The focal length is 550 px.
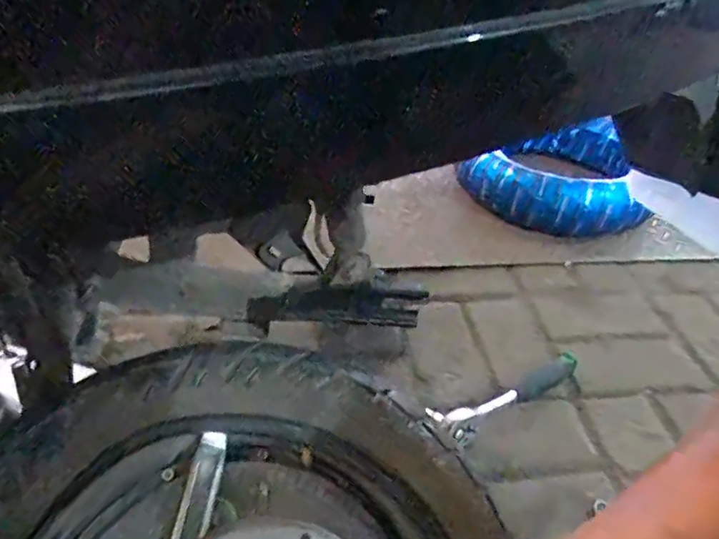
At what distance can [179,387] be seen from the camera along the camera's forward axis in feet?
1.28

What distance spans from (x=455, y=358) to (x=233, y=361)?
50.1cm

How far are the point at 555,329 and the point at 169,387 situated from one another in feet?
2.16

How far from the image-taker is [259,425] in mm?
408

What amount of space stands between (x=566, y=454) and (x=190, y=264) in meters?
0.52

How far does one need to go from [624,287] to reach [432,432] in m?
0.67

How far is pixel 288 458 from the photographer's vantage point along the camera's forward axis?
0.43m

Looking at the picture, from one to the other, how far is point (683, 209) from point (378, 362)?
1.399 feet

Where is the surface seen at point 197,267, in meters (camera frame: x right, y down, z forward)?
(-0.129, -0.001, 0.436)

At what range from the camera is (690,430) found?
28.45 inches

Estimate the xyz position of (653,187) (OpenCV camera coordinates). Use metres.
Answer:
(0.349, -0.097, 0.651)

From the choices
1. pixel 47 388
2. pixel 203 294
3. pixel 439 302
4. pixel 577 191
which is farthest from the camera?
pixel 577 191

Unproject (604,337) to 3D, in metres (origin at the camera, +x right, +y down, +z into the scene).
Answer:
(0.380, 0.105, 0.853)

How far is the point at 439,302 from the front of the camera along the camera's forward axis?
0.91 m

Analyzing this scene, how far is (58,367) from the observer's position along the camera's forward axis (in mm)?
393

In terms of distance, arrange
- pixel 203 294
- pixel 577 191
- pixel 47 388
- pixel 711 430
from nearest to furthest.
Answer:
1. pixel 47 388
2. pixel 203 294
3. pixel 711 430
4. pixel 577 191

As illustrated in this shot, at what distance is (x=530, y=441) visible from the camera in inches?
27.34

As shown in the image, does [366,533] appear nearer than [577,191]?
Yes

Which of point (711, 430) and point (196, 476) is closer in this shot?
point (196, 476)

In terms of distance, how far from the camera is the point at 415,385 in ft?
2.57

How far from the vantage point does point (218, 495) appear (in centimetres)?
39.9

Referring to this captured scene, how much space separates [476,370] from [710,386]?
0.34 metres

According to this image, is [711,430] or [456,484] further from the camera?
[711,430]
